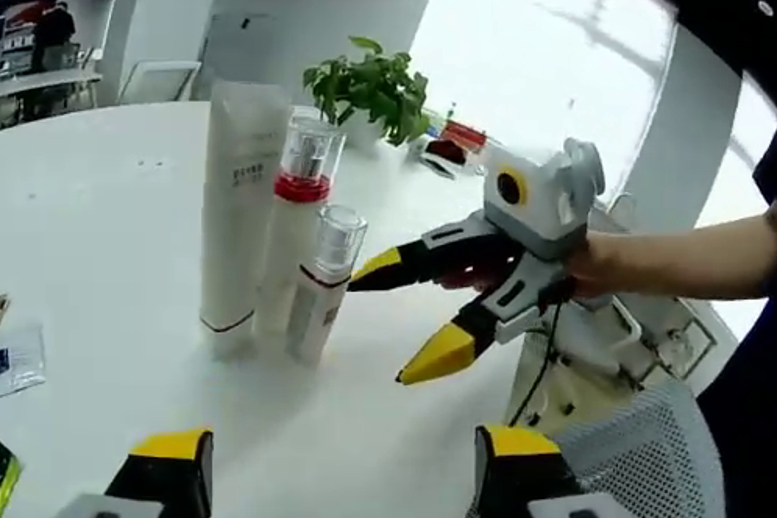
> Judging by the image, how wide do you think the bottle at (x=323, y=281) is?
3.2 centimeters
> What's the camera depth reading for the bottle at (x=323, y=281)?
20.5 centimeters
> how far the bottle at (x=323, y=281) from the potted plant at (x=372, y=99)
75.9 centimeters
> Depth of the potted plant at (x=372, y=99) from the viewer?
78.3 centimeters
